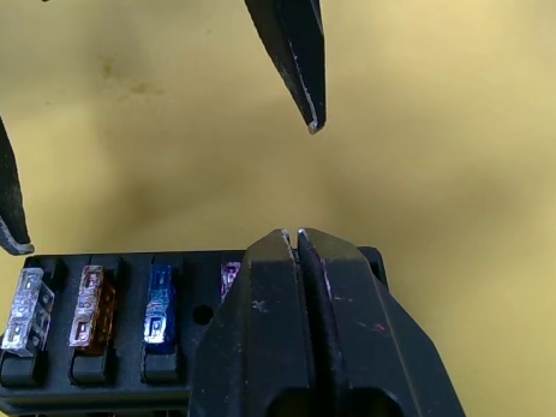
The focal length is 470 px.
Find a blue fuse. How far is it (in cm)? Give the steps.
Position in the image: (160, 308)
Edges: (158, 352), (162, 264)
Size in pixels = √((162 − 158)² + (352 − 264)²) = 88 px
Physical size ≈ 2.2 cm
Distance from the camera = focal length × physical size ÷ size in pixels = 470 × 2.2 ÷ 88 = 11.8 cm
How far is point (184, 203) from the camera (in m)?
0.156
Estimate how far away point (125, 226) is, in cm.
15.3
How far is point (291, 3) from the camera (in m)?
0.113
